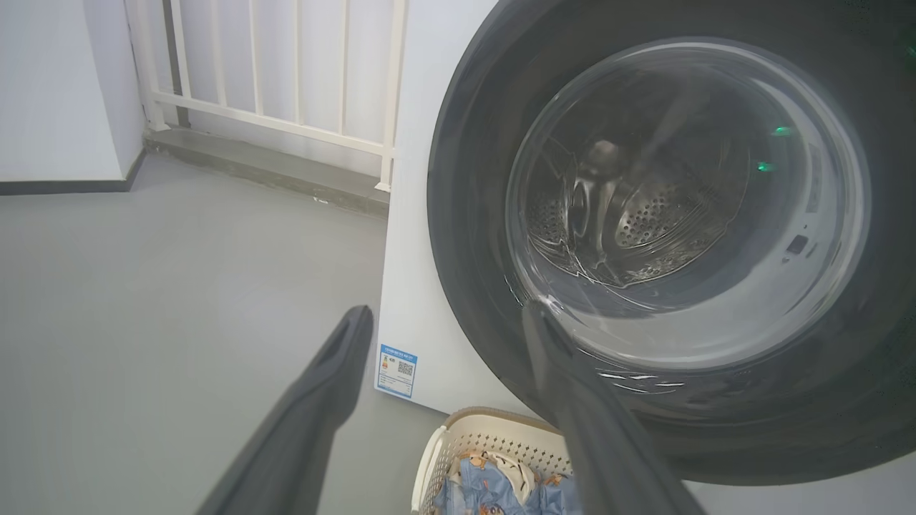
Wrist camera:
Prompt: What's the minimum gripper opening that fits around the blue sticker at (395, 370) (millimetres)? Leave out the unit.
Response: 69

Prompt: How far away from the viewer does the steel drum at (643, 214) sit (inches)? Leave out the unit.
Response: 17.5

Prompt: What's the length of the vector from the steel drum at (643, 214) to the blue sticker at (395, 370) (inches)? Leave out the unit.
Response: 18.1

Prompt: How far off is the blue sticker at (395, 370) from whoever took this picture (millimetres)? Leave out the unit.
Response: 621

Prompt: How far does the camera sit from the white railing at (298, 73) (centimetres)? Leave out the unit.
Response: 128.4

